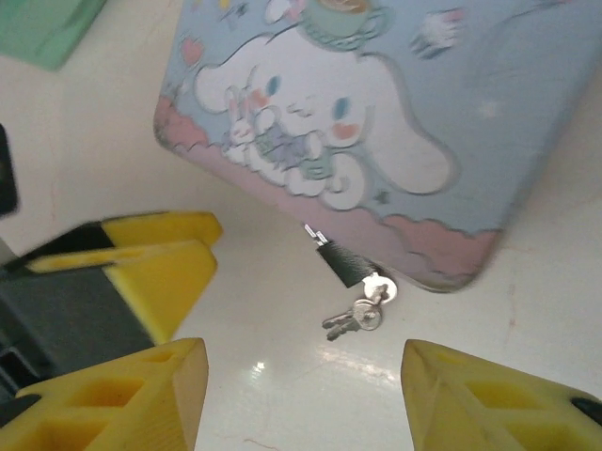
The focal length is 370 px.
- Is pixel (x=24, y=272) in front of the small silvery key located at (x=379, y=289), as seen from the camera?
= yes
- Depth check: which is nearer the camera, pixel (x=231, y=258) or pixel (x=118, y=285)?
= pixel (x=118, y=285)
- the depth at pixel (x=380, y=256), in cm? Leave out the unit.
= 12.9
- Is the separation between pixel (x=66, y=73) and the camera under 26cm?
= no
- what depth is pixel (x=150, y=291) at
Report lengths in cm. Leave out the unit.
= 12.6
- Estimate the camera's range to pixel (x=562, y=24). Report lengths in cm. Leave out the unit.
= 9.9
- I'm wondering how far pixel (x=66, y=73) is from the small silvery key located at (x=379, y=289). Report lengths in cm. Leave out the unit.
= 41.1
